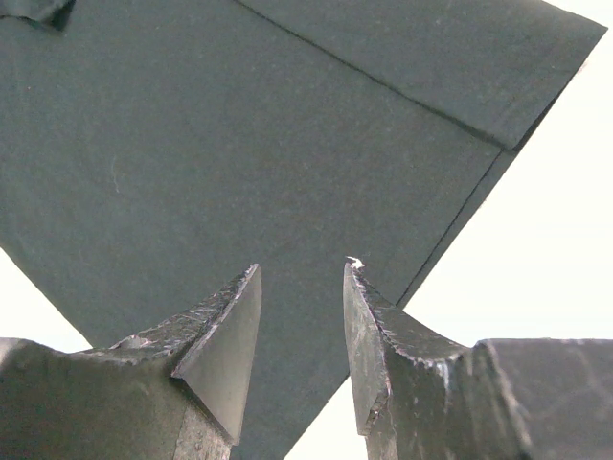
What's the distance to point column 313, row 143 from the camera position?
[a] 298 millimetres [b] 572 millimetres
a
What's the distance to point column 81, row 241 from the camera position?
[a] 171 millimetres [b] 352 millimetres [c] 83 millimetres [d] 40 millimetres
b
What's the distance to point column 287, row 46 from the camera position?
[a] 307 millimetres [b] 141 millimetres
a
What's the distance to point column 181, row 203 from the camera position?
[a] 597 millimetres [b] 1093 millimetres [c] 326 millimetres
c
